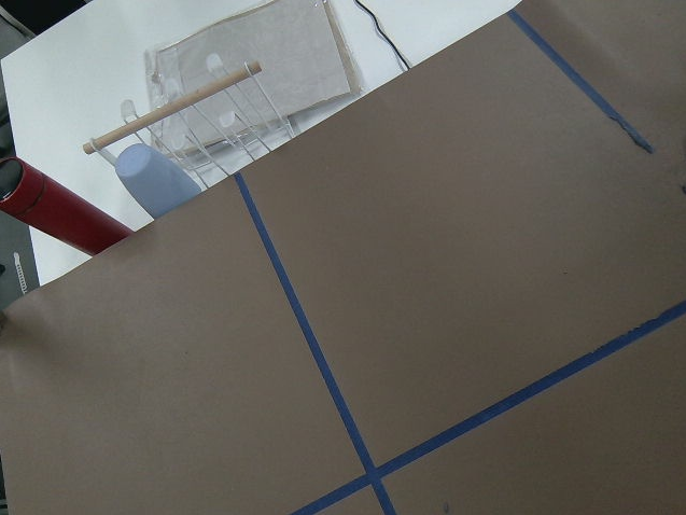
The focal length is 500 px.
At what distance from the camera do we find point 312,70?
807 mm

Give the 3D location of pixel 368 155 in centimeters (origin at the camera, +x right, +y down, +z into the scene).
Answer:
(3.1, -12.3, 60.8)

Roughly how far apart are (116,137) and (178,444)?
1.281 feet

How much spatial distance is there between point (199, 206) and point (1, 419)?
14.09 inches

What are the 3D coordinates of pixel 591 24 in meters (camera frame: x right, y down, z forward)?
(0.293, -0.275, 0.589)

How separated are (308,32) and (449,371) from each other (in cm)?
62.3

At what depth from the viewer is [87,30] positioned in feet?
3.325

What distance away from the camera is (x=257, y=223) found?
0.617 m

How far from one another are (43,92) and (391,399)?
923mm

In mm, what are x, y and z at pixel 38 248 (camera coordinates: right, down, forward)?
(-498, -15, 818)

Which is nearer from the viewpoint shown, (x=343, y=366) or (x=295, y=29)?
(x=343, y=366)

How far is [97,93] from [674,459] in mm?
1018

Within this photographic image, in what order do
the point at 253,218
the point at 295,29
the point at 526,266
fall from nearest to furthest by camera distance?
the point at 526,266 < the point at 253,218 < the point at 295,29

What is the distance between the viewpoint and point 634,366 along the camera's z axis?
447 mm

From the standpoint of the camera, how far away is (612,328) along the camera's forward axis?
18.26 inches

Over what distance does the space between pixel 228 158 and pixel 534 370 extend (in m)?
0.539

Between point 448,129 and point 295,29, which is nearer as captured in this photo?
point 448,129

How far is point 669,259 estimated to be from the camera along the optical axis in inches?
18.58

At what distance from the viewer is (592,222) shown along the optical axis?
504 mm

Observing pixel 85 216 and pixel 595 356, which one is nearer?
pixel 595 356

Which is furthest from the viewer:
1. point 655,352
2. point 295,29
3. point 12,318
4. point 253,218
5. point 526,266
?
point 295,29

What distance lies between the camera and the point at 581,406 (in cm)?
44.7

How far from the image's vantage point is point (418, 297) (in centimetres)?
52.6
